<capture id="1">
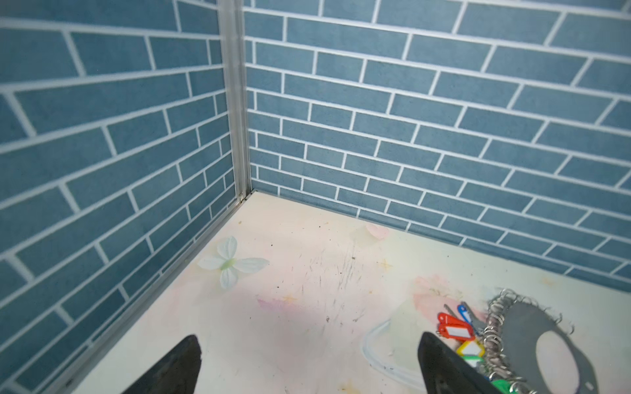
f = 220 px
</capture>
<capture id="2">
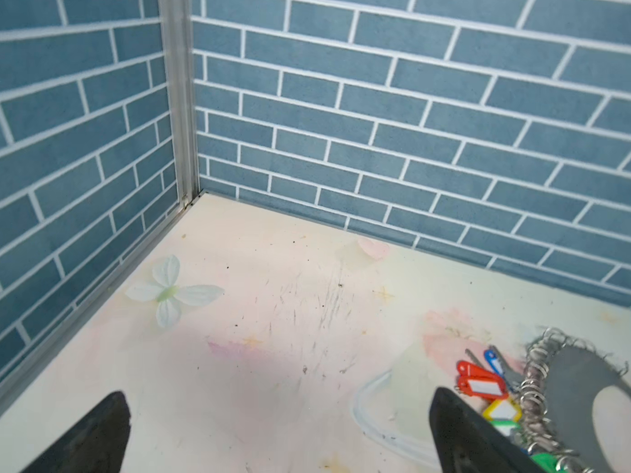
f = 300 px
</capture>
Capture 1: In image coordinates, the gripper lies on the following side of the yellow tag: left.
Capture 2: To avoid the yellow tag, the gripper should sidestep left.
